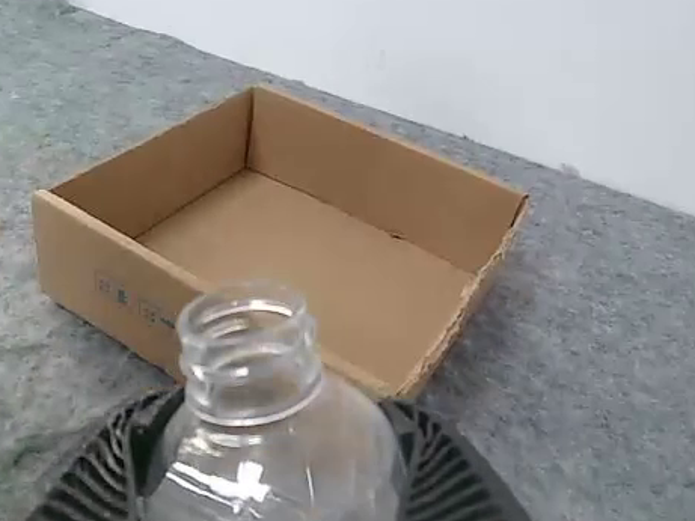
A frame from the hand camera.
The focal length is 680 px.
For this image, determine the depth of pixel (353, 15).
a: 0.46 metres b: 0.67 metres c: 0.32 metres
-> a: 0.46 metres
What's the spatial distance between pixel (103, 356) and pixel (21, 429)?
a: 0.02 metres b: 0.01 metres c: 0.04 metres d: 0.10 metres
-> c: 0.04 metres
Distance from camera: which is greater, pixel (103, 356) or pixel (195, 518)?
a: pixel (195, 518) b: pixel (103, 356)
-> b: pixel (103, 356)
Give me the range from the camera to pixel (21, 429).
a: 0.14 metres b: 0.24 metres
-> b: 0.24 metres
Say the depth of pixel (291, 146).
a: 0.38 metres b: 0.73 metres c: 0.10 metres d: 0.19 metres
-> a: 0.38 metres
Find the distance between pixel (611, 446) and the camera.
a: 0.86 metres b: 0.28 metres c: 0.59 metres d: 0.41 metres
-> b: 0.28 metres
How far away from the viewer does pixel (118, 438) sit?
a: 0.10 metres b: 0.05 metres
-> a: 0.10 metres
